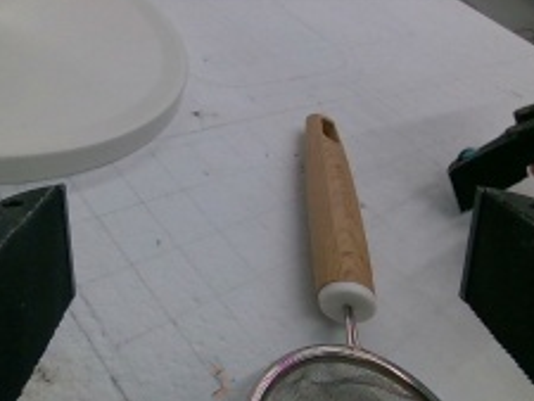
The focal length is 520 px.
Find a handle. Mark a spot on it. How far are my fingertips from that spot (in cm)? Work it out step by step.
Where the fingertips would meet: pixel (262, 226), depth ≈ 11.4 cm
Handle: pixel (338, 245), depth ≈ 18.3 cm
Forward = object depth - fingertip depth = 18.3 - 11.4 = 6.9 cm
Right of the fingertips ≈ 3.3 cm
Down from the fingertips ≈ 1.1 cm
Straight-line distance = √(forward² + right² + down²) = √(6.9² + 3.3² + 1.1²) = 7.7 cm
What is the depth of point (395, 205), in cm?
24.8
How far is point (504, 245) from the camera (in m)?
0.087
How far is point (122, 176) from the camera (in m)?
0.203
